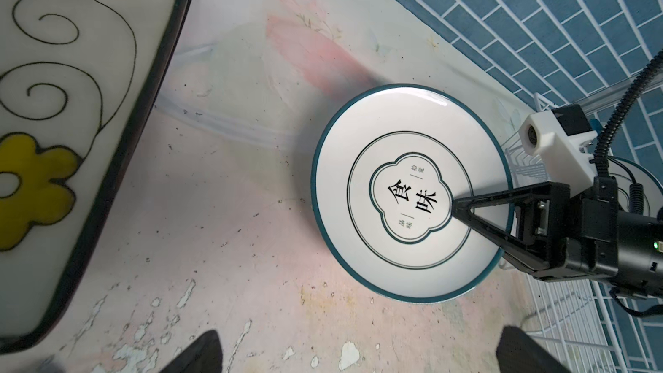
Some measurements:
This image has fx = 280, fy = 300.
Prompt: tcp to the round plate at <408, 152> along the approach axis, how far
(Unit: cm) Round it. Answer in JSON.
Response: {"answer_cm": 18}

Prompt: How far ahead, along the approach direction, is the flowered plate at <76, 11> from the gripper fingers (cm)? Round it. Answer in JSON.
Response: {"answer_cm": 12}

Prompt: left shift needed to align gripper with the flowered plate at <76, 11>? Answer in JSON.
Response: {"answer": true}

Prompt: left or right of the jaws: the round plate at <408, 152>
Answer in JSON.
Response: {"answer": "right"}

